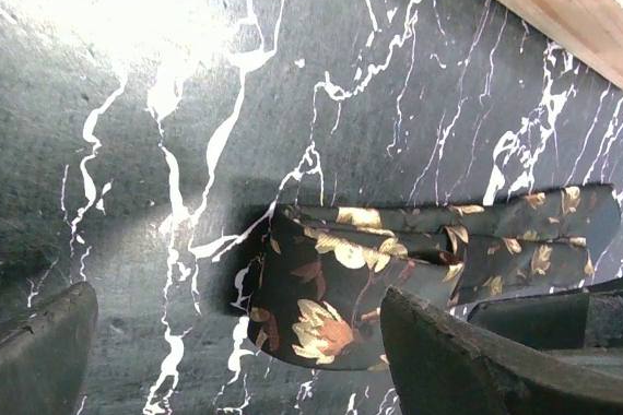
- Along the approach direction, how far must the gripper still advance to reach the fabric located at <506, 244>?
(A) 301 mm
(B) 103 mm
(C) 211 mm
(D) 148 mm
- B
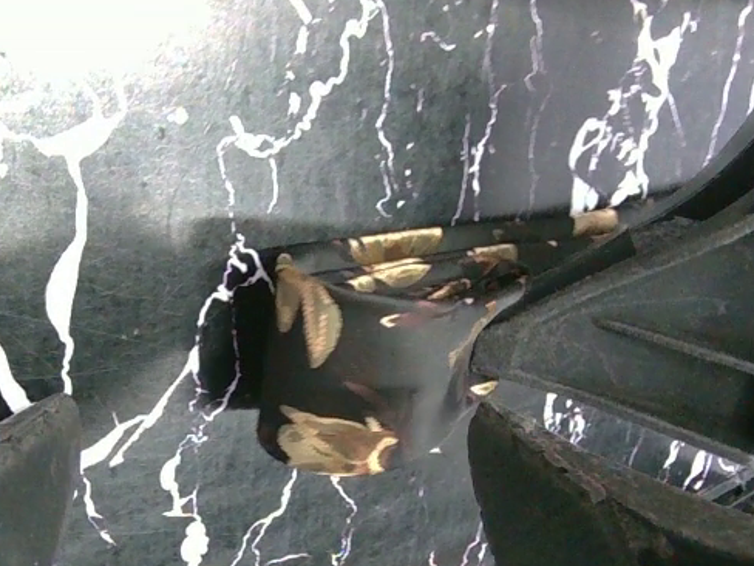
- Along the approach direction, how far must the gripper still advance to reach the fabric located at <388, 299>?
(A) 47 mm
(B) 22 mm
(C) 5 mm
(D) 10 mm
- B
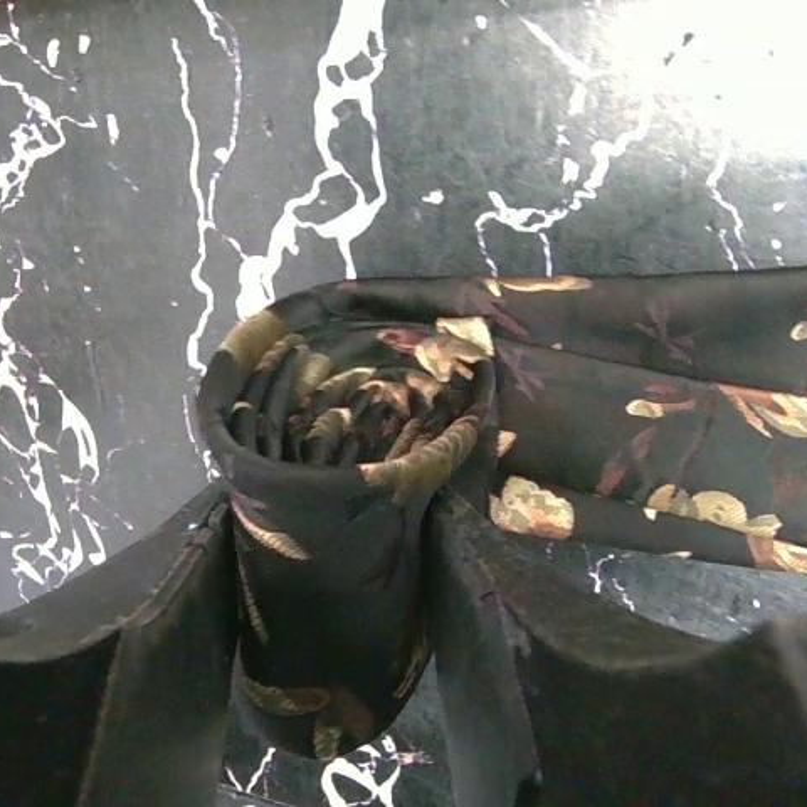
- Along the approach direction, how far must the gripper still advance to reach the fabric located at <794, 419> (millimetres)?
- 15 mm
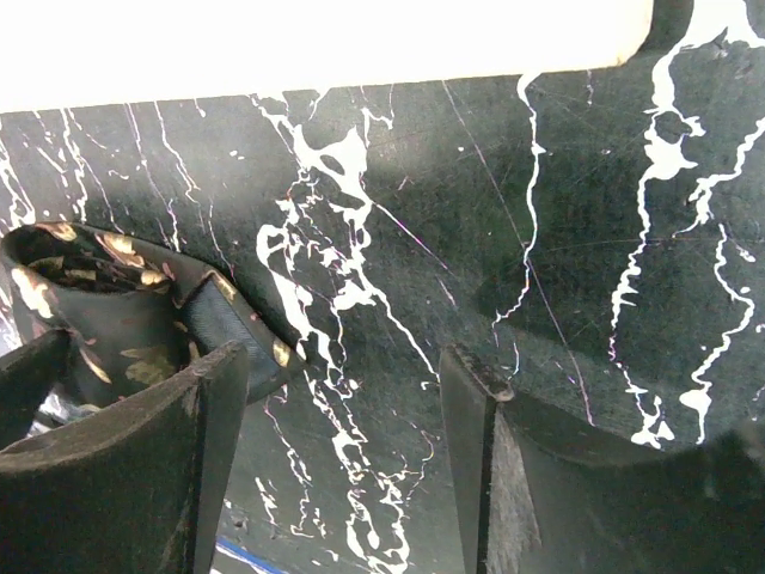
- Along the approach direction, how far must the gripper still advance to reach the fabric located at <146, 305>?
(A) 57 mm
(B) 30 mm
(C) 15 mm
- A
